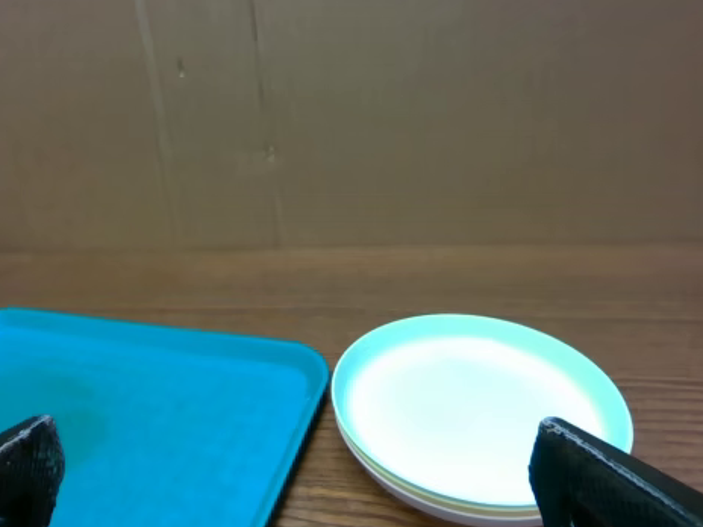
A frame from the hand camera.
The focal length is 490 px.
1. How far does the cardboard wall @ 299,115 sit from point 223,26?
5.1 inches.
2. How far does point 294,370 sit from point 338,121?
12.0 inches.
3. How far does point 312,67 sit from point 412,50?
4.3 inches.
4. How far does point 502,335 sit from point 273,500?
8.7 inches.
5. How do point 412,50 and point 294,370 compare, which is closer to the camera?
Point 294,370.
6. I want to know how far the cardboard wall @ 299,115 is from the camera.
22.6 inches.
